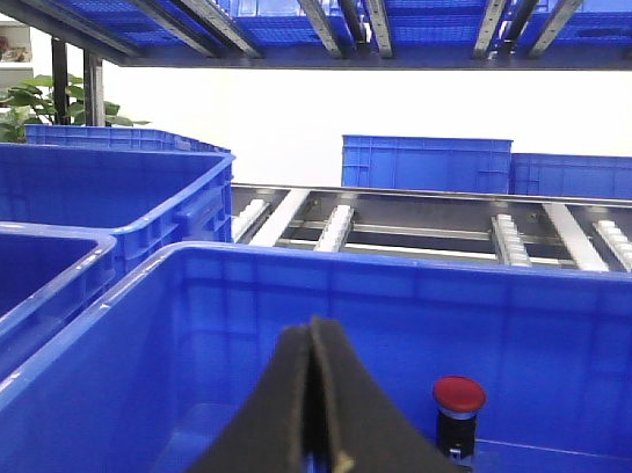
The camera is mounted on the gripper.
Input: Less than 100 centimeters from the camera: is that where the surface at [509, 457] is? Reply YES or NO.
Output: YES
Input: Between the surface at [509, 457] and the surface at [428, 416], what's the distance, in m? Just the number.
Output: 0.070
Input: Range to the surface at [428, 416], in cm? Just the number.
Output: 50.0
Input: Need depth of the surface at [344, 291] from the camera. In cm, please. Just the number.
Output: 47.2
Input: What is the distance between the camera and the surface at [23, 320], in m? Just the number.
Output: 0.387
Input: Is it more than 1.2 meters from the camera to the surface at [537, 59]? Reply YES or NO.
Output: YES
